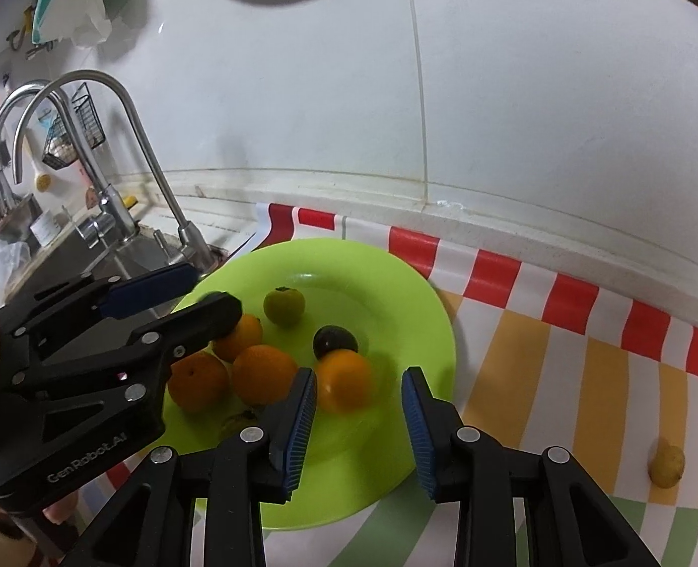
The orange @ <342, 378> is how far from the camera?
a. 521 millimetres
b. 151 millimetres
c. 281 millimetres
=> b.
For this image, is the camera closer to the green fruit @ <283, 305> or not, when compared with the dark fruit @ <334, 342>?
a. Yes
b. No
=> b.
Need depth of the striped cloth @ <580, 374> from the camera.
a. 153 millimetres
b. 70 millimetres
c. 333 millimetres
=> a.
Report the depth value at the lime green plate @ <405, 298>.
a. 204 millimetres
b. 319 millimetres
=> a.
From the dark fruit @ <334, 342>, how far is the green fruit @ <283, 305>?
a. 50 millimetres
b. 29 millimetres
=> a.
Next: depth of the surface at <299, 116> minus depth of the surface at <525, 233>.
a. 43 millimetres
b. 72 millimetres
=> a.
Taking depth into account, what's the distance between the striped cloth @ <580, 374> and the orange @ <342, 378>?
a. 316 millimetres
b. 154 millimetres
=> b.
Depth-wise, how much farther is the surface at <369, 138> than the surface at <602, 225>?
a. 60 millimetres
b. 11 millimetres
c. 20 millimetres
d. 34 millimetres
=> a.
